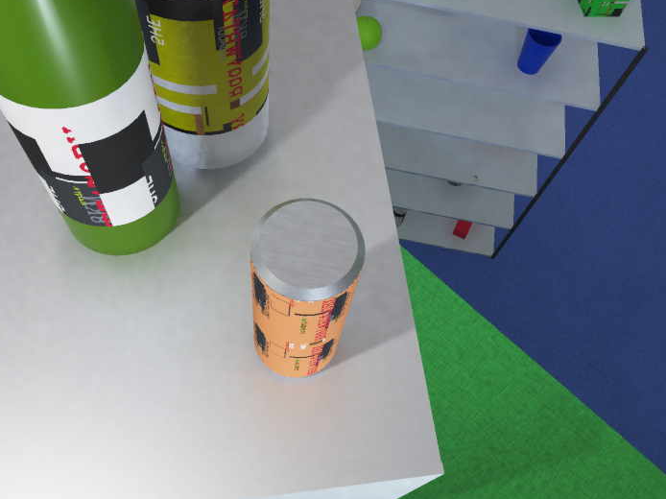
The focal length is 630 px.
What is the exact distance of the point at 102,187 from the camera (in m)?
0.347

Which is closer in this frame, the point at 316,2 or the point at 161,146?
the point at 161,146

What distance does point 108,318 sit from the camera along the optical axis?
0.399 m

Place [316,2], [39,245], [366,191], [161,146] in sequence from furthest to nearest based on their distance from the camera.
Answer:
[316,2], [366,191], [39,245], [161,146]

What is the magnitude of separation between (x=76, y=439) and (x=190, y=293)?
10.8cm

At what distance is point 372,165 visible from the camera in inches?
18.57

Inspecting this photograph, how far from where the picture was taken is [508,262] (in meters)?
2.200

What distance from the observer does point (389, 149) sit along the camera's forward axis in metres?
1.867

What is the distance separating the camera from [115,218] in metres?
0.377

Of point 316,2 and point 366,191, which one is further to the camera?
point 316,2

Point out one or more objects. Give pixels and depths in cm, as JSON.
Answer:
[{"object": "can", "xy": [302, 283], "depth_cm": 27.7}]

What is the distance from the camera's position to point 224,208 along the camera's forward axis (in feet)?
1.453

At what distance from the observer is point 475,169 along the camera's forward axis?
73.42 inches

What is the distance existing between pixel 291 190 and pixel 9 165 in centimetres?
19.7

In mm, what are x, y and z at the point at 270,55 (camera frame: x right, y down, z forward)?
(-51, -158, 511)

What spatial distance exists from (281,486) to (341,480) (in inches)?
1.36

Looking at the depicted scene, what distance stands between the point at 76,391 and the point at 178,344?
2.52 inches

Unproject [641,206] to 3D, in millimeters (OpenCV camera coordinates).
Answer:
(1174, -163, 2366)
